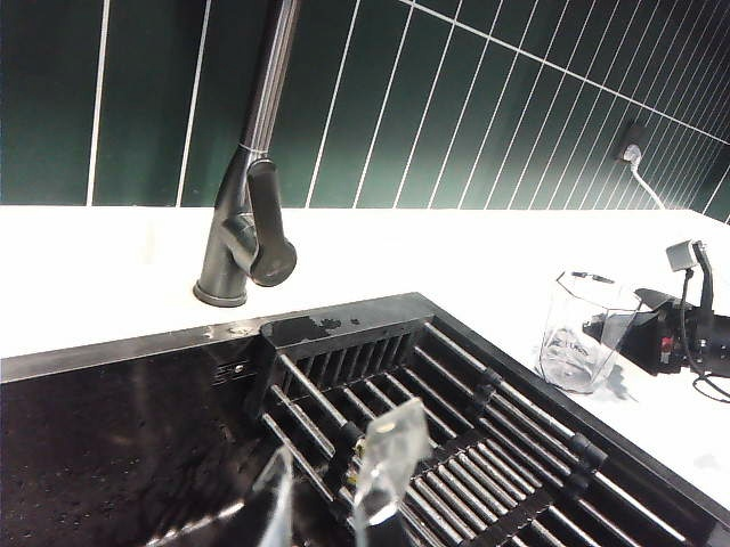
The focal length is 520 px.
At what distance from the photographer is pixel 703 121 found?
1391 mm

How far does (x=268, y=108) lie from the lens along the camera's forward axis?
0.41 m

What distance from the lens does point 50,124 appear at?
384 mm

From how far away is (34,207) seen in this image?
40.3cm

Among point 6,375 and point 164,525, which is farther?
point 164,525

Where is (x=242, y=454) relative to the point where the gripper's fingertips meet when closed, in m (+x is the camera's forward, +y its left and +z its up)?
(0.393, 0.115, -0.131)

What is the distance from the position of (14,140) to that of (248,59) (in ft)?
0.65

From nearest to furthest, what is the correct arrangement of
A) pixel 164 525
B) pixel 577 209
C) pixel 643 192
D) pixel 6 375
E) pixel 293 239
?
pixel 6 375
pixel 164 525
pixel 293 239
pixel 577 209
pixel 643 192

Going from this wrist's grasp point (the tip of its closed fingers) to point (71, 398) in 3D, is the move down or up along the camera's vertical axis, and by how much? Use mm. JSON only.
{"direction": "down", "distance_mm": 43}

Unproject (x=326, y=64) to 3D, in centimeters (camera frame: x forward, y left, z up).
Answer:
(52.4, 4.9, 21.3)

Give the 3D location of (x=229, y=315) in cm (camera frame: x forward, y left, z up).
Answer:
(45.1, 12.6, -3.5)

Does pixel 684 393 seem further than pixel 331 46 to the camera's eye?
Yes

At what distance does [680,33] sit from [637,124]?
0.19 metres

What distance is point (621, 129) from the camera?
1.07m

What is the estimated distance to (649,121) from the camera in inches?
45.08

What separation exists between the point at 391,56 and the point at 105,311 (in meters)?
0.39

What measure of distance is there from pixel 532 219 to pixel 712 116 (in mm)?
841

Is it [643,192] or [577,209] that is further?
[643,192]

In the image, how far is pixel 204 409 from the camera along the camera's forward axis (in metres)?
0.43

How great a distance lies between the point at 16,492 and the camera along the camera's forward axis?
342mm

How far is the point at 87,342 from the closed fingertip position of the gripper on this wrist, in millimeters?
332

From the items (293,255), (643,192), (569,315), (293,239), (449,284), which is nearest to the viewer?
(293,255)

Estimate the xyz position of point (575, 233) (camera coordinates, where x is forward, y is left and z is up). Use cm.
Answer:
(109.7, -42.4, 8.9)

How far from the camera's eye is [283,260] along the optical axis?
1.332 ft

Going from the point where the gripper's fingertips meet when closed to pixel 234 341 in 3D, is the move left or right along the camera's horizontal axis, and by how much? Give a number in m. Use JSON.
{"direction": "left", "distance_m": 0.104}

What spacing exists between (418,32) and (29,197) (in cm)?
42.3

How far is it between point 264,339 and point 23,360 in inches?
6.50
